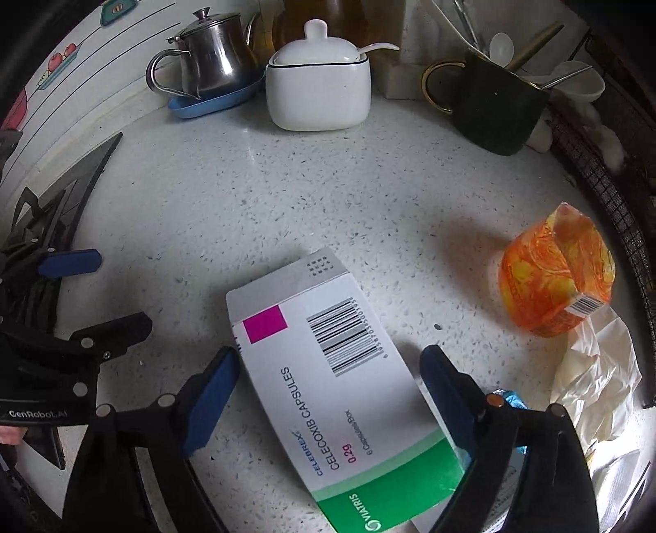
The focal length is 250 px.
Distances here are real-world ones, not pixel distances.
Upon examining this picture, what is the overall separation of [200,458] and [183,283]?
0.095 meters

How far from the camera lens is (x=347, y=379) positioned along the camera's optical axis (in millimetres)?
85

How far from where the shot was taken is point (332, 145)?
0.555 ft

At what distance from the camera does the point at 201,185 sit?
0.155m

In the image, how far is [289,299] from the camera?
0.098 m

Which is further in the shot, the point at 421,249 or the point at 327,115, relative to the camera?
the point at 327,115

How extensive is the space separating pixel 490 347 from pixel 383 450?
0.255ft

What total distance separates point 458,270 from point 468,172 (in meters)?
0.094

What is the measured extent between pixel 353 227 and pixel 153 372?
0.456 ft

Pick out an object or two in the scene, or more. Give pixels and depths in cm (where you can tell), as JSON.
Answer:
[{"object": "steel teapot", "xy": [213, 58]}, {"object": "white lidded sugar bowl", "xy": [318, 90], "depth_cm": 14.4}]

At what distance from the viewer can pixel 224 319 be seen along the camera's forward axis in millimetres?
116

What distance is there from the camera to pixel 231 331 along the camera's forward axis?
11.3 centimetres

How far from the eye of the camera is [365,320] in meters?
0.094

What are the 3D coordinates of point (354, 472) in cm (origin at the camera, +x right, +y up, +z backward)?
(0.9, -6.8, -6.8)

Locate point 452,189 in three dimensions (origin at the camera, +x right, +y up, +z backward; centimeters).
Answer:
(8.6, 6.3, -15.1)

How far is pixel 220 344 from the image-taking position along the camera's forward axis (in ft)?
0.363

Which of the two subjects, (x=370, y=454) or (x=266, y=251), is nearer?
(x=370, y=454)

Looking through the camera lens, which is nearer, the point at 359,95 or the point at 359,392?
the point at 359,392
